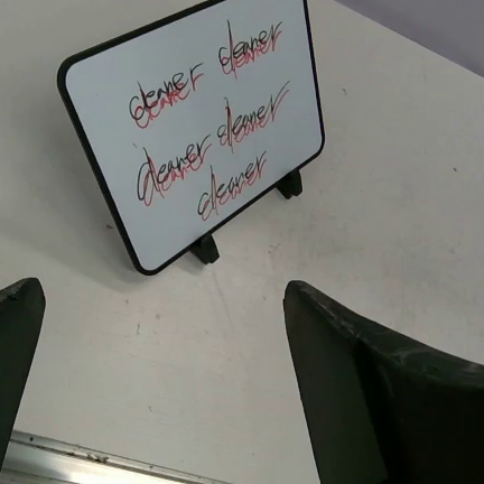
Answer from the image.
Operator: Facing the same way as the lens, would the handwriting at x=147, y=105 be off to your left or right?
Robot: left
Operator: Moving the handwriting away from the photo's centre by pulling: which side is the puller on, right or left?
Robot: left
